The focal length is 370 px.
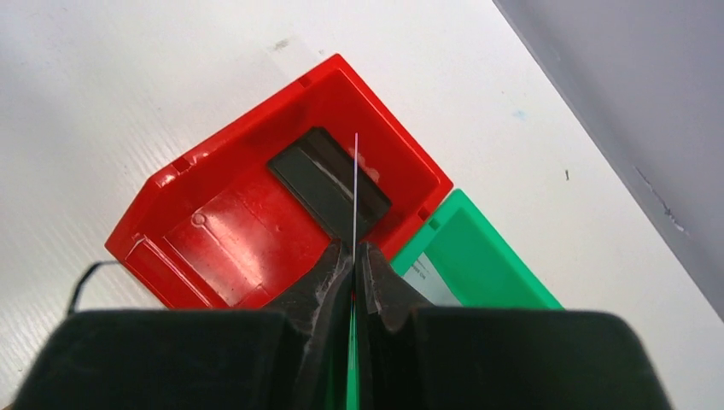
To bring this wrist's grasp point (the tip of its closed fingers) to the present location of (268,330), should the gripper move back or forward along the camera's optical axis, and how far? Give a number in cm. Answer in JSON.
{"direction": "back", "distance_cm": 11.1}

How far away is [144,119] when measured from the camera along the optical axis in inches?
10.31

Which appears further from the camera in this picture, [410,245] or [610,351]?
[410,245]

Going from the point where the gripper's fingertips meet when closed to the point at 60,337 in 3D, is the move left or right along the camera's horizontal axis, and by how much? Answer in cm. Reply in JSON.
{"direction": "left", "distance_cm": 2.3}

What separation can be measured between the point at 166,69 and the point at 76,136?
0.078 meters

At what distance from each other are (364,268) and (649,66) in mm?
444

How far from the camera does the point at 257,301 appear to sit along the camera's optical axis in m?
0.257

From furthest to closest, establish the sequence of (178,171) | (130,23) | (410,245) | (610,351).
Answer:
(130,23), (410,245), (178,171), (610,351)

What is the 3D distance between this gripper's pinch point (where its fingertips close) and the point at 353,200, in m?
0.139

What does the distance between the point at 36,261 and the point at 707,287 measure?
2.176 ft

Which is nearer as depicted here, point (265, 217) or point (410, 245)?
point (410, 245)

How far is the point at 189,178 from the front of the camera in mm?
199

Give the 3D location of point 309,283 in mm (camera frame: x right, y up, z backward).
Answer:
(-13, -21, -95)

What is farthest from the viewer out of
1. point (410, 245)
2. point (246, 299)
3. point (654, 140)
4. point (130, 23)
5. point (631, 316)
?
point (654, 140)

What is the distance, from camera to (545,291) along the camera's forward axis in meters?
0.251

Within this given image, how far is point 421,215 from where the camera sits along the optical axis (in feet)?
0.761

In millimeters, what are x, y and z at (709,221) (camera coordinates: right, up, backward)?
(404, -21, -421)

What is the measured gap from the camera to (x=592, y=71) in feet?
1.410

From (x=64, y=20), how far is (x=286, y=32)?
0.160 metres

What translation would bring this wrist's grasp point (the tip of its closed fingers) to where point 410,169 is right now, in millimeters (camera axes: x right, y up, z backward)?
(38, 42, -107)

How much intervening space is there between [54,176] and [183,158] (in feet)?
0.371

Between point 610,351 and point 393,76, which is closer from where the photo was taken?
point 610,351

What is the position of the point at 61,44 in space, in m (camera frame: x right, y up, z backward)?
(-0.208, 0.111, -0.255)

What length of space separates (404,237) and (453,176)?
0.145m

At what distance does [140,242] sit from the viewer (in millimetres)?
201

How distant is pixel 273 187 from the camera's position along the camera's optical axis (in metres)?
0.279

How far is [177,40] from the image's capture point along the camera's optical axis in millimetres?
285
